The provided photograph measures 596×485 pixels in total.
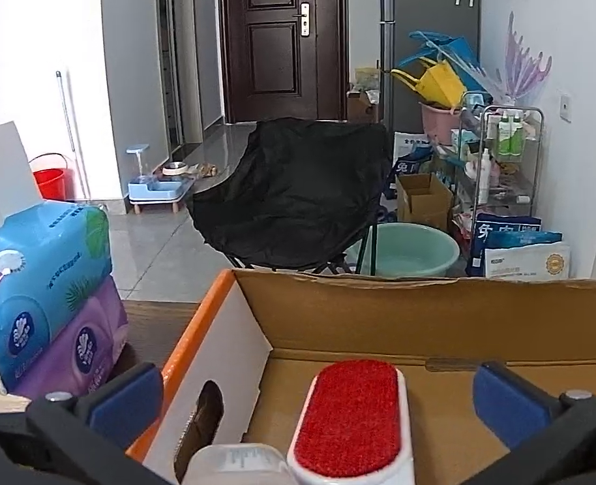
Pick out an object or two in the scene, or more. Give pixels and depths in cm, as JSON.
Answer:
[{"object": "grey fridge", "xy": [427, 8], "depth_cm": 246.0}, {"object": "lint brush", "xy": [349, 425], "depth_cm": 21.4}, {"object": "dark brown door", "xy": [280, 8], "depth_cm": 408.9}, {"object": "black folding chair", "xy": [297, 197], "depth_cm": 154.8}]

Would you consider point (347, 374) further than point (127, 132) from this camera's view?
No

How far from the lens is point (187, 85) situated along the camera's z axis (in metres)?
3.614

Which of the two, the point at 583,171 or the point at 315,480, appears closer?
the point at 315,480

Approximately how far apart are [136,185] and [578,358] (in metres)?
2.561

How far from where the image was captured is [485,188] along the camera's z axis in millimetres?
1762

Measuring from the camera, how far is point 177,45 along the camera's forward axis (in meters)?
3.507

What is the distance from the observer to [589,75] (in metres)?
1.269

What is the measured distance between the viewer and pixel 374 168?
1421 mm

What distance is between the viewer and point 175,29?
342.6 centimetres

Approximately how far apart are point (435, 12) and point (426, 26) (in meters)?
0.099

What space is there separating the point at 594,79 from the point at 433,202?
900 millimetres

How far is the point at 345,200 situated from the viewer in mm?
1450

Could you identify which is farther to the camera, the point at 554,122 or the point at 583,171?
the point at 554,122

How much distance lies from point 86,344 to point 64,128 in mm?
2519

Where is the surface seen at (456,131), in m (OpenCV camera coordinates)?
(0.734, -0.518, 2.147)

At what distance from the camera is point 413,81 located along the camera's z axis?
2438mm

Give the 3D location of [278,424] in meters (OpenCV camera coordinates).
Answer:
(-0.013, 0.109, 0.280)
